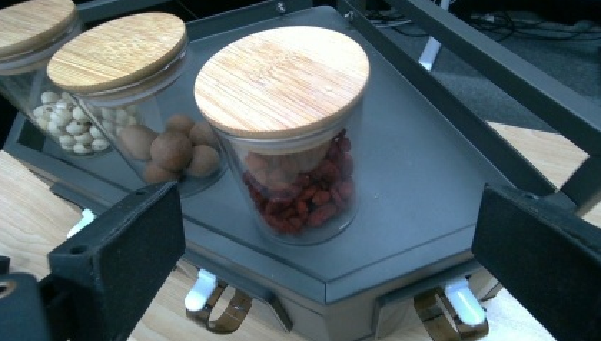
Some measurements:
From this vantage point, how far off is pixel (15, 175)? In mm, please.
About 410 millimetres
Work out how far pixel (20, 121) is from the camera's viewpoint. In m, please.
About 0.236 metres
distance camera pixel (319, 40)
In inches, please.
About 5.1 inches
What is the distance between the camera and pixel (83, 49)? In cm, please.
About 15.3 centimetres
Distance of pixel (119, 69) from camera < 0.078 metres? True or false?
False
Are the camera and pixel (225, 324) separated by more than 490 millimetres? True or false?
False
